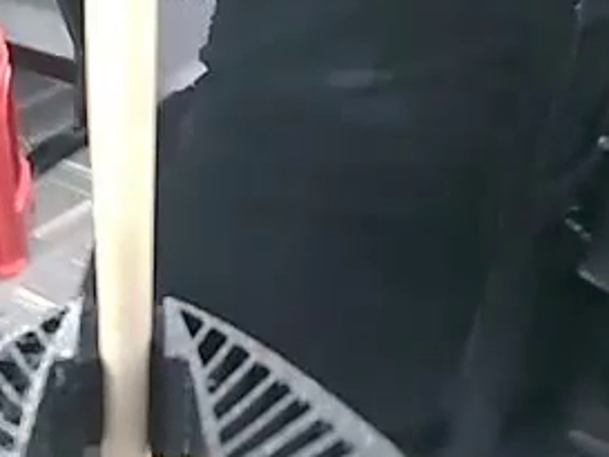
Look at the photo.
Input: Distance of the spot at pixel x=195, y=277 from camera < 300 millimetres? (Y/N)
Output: N
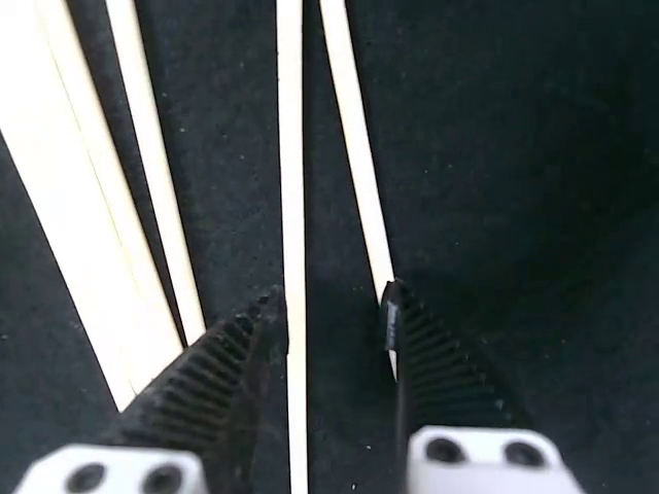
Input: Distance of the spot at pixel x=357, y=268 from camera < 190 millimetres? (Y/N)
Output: Y
